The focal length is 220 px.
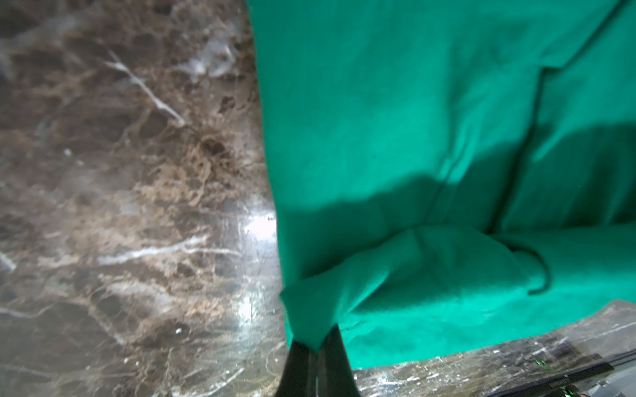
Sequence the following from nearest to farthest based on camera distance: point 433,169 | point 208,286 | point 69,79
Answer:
point 69,79, point 433,169, point 208,286

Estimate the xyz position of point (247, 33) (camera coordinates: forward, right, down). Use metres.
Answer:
(0.071, -0.022, -0.049)

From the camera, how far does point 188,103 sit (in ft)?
0.25

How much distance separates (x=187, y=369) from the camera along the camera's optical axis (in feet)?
0.50

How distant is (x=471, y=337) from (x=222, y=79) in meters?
0.23

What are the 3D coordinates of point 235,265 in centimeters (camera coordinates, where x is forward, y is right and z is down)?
(11.6, -4.2, 3.3)

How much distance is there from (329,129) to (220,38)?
44mm

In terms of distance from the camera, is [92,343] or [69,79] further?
[92,343]

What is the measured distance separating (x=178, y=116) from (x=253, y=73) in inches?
1.20

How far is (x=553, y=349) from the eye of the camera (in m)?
0.28

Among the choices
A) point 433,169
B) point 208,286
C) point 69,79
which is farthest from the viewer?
point 208,286

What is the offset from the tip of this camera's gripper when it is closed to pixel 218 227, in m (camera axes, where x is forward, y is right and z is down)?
(0.008, -0.045, -0.038)

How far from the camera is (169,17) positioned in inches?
2.59

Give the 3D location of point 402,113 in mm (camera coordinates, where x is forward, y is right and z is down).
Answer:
(82, 32, -29)

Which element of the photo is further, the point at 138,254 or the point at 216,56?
the point at 138,254

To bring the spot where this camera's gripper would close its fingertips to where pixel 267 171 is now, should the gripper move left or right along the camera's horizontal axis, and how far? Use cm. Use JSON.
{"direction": "left", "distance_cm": 2.1}

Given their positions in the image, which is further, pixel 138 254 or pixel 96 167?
pixel 138 254

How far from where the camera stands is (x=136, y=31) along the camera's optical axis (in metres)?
0.07

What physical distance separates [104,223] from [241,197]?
0.06 meters

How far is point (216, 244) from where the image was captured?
108 millimetres

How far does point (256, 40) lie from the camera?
0.230 feet

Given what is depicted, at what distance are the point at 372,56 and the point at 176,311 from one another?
150 mm

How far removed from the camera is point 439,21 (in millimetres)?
71

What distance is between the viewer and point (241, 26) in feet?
0.23

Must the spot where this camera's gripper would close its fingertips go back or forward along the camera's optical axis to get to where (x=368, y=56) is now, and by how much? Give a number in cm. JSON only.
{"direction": "back", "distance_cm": 2.2}

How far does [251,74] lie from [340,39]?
3.1 centimetres

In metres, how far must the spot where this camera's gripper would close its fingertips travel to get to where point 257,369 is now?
0.11
